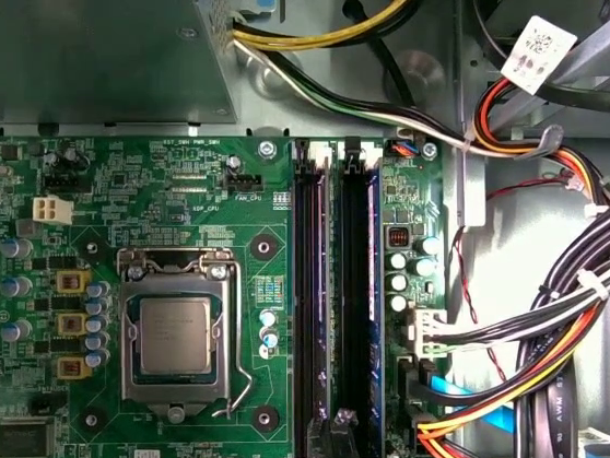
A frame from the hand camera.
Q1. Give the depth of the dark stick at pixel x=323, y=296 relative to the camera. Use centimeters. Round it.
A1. around 19cm

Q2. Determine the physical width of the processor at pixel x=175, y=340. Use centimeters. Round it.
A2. around 3cm

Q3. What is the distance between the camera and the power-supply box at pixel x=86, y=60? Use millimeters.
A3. around 142mm

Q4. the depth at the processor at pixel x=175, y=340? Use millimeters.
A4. around 184mm

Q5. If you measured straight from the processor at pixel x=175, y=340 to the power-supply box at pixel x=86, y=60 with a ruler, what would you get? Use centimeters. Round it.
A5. around 11cm

